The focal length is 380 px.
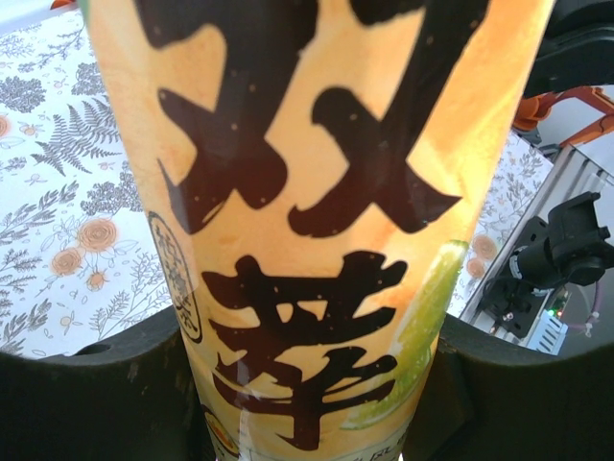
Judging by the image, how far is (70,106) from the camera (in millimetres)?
485

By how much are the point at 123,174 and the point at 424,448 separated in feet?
1.53

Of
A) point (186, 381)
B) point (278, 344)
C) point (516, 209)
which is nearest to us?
point (278, 344)

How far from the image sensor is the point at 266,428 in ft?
0.26

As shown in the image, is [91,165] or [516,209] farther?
[516,209]

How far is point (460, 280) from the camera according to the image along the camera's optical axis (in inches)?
19.95

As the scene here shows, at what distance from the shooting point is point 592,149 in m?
0.67

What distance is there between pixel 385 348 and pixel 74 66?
1.990ft

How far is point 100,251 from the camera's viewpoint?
16.35 inches

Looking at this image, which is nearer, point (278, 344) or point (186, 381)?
point (278, 344)

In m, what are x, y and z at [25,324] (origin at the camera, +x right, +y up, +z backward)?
(-0.275, -0.092, -0.368)

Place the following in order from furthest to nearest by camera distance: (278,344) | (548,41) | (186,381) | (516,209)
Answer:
(516,209)
(548,41)
(186,381)
(278,344)

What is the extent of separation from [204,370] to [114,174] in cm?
44.5

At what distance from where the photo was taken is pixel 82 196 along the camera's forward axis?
43.7cm

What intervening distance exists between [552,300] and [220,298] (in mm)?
605

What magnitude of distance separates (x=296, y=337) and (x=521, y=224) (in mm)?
616

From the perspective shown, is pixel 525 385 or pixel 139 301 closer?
pixel 525 385

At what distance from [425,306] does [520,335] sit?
50.5cm

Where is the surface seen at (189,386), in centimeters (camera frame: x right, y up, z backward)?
(-2.7, -3.6, -8.7)

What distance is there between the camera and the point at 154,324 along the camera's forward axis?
9.1cm

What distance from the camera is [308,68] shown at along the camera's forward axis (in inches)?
1.73

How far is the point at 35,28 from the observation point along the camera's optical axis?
52.6 centimetres

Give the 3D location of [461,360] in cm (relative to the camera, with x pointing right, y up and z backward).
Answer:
(3.0, -2.5, -7.1)
